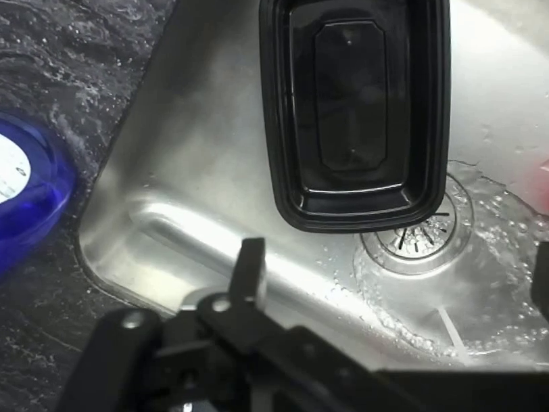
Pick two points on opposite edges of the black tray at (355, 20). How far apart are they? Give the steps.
Physical size ≈ 15.2 cm
Edge pixels: (263, 97), (448, 92)
Size in the image = sqrt((448 - 263)^2 + (97 - 92)^2) = 185 px
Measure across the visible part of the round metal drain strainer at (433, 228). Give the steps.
Physical size ≈ 10.9 cm
Edge pixels: (381, 265), (471, 203)
Size in the image = sqrt((471 - 381)^2 + (265 - 203)^2) = 109 px
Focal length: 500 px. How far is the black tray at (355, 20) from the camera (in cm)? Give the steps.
Depth = focal length * physical size / size in the image = 500 * 15.2 / 185 = 41.1 cm
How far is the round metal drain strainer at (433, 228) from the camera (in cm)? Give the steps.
Depth = focal length * physical size / size in the image = 500 * 10.9 / 109 = 50.0 cm
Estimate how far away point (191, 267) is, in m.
0.449
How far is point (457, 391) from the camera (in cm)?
9.1
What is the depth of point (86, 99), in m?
0.315
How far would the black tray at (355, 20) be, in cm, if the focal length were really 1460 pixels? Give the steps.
Depth = focal length * physical size / size in the image = 1460 * 15.2 / 185 = 120.0 cm
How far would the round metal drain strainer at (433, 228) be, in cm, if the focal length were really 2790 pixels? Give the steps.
Depth = focal length * physical size / size in the image = 2790 * 10.9 / 109 = 279.0 cm
